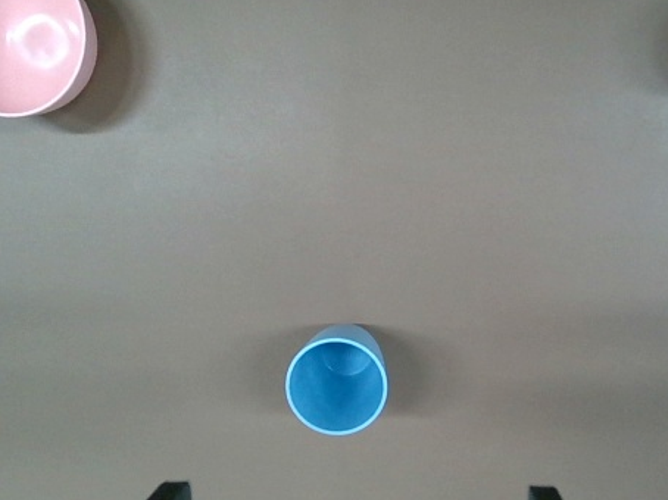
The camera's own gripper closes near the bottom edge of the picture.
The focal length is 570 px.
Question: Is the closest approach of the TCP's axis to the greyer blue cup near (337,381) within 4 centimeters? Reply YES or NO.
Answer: NO

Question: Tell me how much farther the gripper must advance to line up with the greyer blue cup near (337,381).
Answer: 14 inches

